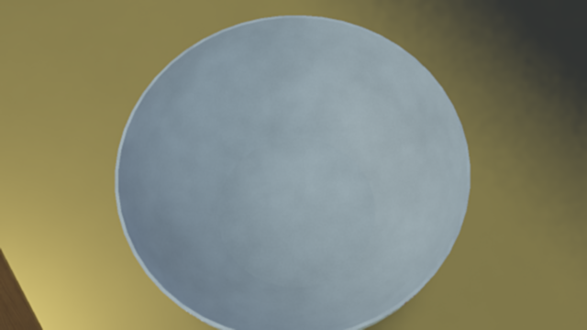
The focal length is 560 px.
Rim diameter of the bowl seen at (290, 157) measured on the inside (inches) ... 6.7 inches
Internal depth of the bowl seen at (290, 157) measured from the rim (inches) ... 3.0 inches
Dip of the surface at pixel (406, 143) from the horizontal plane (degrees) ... 58 deg
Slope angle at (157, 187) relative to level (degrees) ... 64 deg
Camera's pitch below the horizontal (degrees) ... 66 deg
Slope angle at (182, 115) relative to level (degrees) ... 69 deg
